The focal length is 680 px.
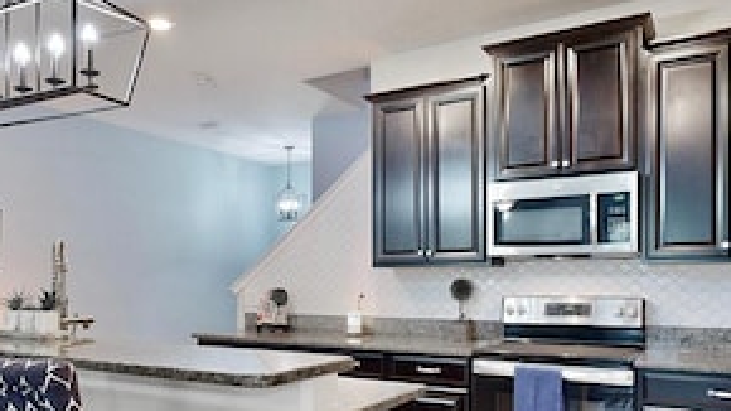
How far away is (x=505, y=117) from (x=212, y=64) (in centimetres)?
218

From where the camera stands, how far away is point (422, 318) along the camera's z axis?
457 cm

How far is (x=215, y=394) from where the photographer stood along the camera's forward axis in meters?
1.73

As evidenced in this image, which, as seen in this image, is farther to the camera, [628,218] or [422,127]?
[422,127]

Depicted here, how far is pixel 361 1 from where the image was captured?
386cm

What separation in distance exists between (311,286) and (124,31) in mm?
2182

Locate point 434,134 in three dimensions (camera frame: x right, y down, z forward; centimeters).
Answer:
(39, -41, 423)

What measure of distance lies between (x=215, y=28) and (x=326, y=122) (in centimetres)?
236

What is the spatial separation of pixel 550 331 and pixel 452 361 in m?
0.68

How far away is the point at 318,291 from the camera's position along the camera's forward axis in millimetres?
5049

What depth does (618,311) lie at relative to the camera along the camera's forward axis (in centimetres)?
387

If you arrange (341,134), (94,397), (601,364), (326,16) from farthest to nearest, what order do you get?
1. (341,134)
2. (326,16)
3. (601,364)
4. (94,397)

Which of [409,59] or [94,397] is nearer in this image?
[94,397]

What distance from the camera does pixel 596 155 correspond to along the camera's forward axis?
3677 mm

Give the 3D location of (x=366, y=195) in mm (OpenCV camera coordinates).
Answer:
(-14, -55, 4928)

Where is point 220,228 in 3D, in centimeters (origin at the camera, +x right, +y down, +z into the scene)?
(-174, 28, 788)

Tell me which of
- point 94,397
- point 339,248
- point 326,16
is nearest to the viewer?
point 94,397

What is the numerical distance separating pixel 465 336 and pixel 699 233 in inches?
57.9

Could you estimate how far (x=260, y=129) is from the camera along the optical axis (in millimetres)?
6991

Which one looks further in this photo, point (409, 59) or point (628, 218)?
point (409, 59)

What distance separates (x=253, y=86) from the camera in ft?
18.1

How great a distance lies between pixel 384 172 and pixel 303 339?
4.05ft

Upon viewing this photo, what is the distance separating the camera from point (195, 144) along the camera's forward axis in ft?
24.7
